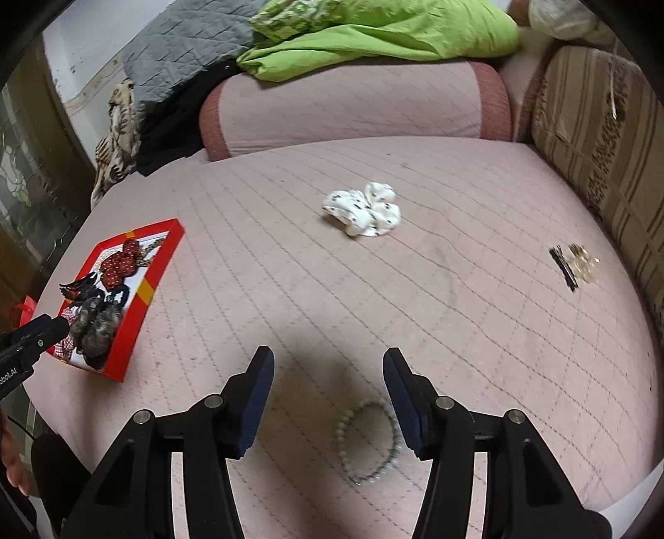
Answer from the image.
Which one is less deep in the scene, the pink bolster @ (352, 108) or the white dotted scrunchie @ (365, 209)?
The white dotted scrunchie
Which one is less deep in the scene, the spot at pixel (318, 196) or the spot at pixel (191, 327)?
The spot at pixel (191, 327)
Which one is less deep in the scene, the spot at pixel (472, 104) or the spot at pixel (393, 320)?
The spot at pixel (393, 320)
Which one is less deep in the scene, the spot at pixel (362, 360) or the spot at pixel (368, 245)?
The spot at pixel (362, 360)
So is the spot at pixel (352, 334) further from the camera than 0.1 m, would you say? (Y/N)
Y
